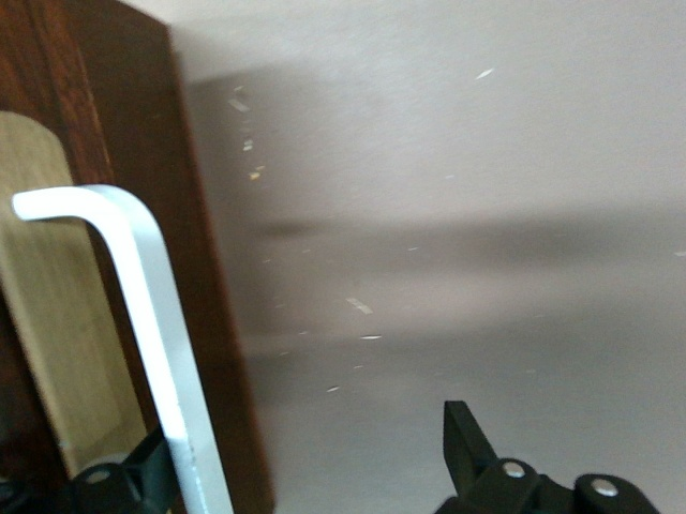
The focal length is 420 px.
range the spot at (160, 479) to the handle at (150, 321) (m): 0.047
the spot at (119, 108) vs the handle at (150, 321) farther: spot at (119, 108)
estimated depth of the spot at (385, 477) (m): 0.294
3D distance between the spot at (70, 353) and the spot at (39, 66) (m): 0.109
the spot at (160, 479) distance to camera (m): 0.121
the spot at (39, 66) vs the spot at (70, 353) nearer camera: spot at (70, 353)
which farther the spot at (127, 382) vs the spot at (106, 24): spot at (106, 24)
